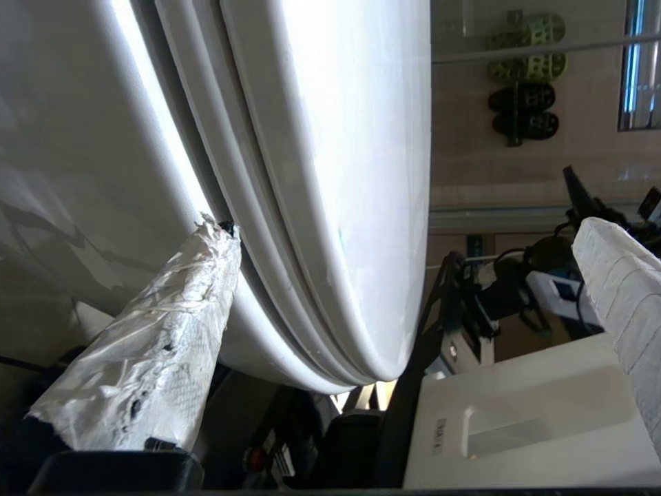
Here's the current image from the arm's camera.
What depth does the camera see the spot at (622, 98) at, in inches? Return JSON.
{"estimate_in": 53.5}

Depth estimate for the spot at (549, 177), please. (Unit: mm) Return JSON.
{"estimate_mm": 1474}

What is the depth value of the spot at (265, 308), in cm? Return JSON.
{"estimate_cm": 18.1}

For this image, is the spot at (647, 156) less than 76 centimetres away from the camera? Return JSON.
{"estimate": false}

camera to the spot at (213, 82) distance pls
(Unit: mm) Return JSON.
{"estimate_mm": 127}

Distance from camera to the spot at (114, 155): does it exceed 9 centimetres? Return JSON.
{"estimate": true}

